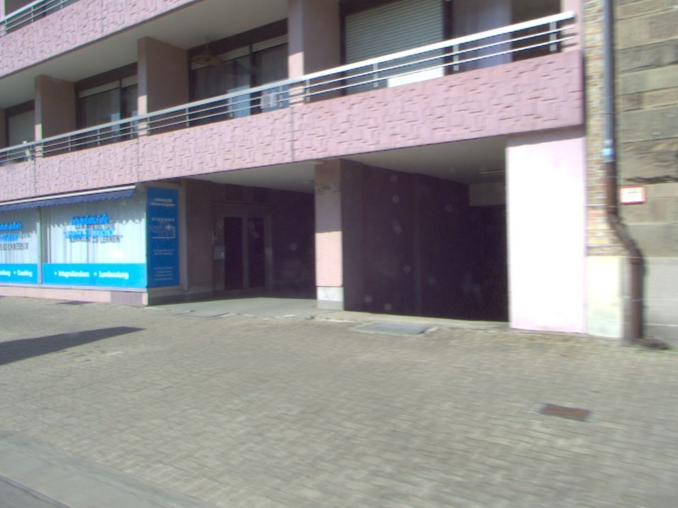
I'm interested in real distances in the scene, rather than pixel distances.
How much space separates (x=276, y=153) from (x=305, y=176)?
310cm

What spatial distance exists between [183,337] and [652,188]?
660cm

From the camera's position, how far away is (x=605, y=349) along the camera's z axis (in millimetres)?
6382

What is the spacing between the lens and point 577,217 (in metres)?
6.97

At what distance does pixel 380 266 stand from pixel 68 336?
5.85 metres

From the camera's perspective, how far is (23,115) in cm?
1732

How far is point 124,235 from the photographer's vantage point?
12.7 metres

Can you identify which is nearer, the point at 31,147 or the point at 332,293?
the point at 332,293

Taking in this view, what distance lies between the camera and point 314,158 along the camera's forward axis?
30.1 feet

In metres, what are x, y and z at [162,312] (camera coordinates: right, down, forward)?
(-3.49, 1.12, 11.01)

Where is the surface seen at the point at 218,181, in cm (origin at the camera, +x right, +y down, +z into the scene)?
(-295, -170, 1360)

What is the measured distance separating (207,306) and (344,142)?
4.80 metres

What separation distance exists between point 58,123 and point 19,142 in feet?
12.3

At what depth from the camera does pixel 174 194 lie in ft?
41.5

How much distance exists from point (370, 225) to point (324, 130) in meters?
2.67

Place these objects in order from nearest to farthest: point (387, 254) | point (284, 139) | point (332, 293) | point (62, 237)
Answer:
point (284, 139)
point (332, 293)
point (387, 254)
point (62, 237)

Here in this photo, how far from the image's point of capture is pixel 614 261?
6710 mm

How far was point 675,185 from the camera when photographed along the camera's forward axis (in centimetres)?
622

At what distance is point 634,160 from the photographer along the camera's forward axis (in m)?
6.40

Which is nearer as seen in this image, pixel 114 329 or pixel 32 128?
pixel 114 329

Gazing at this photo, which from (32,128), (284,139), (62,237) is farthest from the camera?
(32,128)

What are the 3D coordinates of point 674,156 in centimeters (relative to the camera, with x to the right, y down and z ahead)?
(381, -107, 618)

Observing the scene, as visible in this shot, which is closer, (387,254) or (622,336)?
(622,336)
